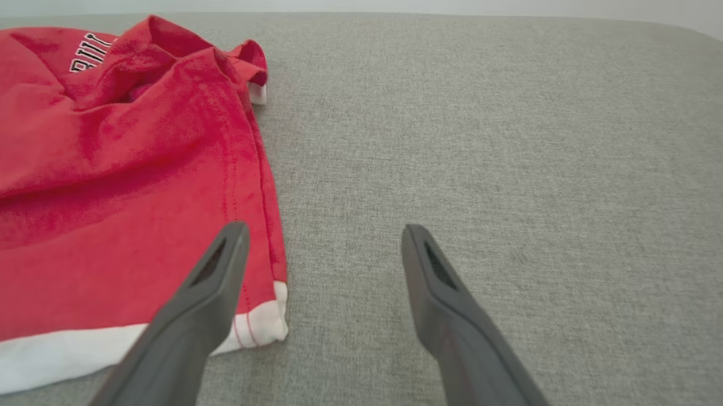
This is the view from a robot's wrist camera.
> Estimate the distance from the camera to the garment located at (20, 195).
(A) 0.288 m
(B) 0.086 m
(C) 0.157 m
C
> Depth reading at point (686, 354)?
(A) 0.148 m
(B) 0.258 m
A
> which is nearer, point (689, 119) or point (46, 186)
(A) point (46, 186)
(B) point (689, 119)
A
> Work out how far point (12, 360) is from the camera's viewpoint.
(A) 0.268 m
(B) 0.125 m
B
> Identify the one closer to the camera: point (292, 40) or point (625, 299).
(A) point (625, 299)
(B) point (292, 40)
A
